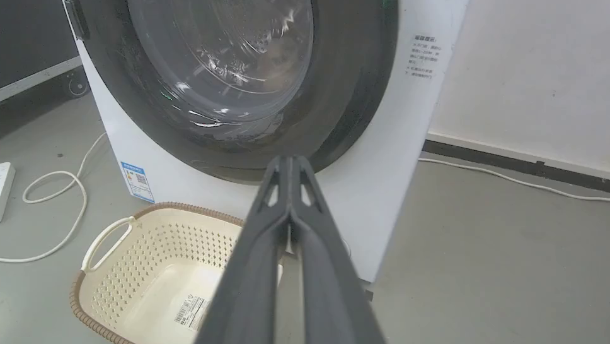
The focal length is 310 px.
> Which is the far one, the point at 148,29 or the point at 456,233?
The point at 456,233
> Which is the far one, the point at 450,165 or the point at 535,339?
The point at 450,165
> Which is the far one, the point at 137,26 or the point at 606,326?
The point at 606,326
